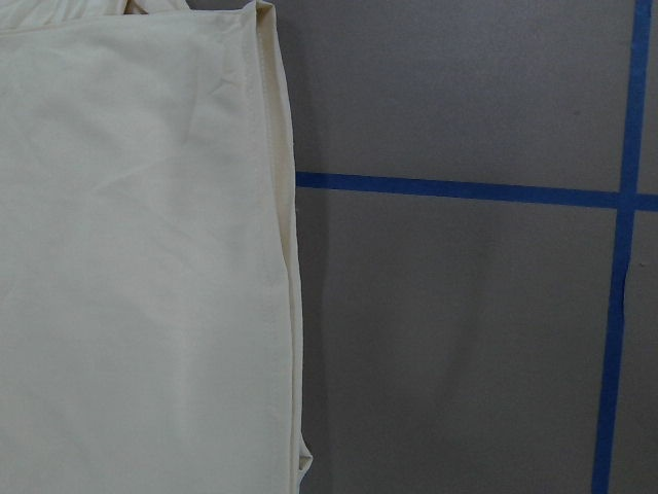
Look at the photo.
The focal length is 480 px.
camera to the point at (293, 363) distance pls Roughly 30.2 cm.
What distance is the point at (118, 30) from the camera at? Around 32.2 cm.
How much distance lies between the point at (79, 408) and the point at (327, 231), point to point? About 20.6 cm apart.
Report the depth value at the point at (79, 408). That's 32.1 cm.
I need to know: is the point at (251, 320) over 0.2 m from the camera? yes
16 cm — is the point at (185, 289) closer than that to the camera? no
